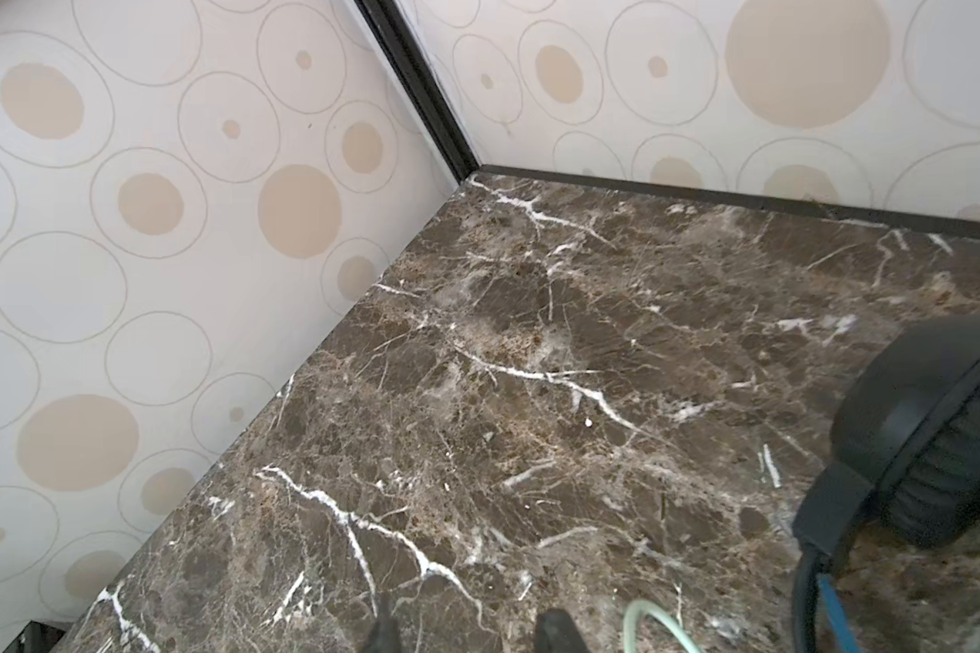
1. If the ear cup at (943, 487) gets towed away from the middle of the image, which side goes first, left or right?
right
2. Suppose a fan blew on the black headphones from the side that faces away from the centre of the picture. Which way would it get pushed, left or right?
left
